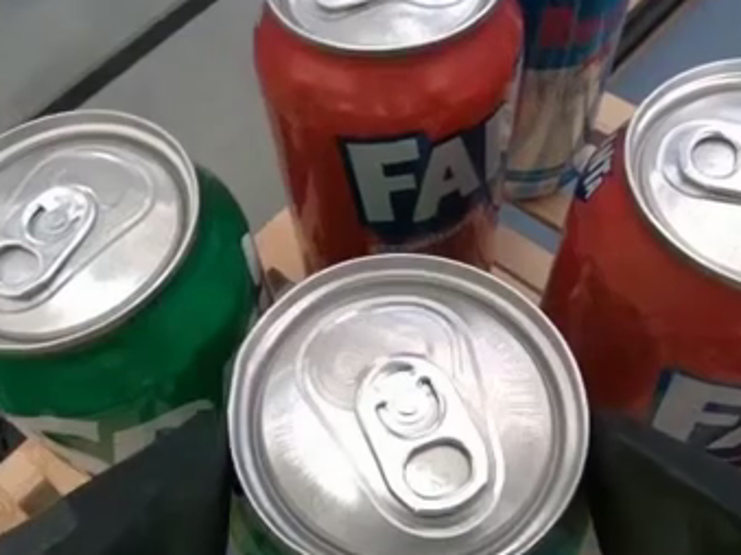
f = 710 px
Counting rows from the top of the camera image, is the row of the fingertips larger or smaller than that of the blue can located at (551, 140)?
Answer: larger
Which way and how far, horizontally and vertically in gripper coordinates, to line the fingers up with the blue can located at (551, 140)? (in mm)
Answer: right by 62 mm and up by 31 mm
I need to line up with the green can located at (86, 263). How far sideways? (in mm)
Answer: left by 53 mm
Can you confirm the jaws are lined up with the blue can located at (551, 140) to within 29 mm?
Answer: no
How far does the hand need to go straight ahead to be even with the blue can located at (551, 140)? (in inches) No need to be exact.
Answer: roughly 6 in
